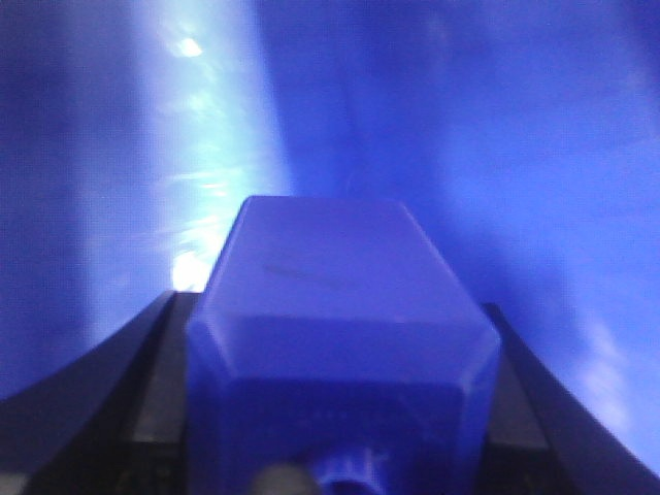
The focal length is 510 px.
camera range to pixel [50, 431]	6.1 cm
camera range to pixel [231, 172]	23.1 cm
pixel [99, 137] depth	23.4 cm
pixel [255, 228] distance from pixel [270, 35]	17.1 cm
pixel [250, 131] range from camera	23.6 cm
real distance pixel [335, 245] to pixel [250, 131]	15.1 cm
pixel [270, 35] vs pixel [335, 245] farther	Pixel [270, 35]
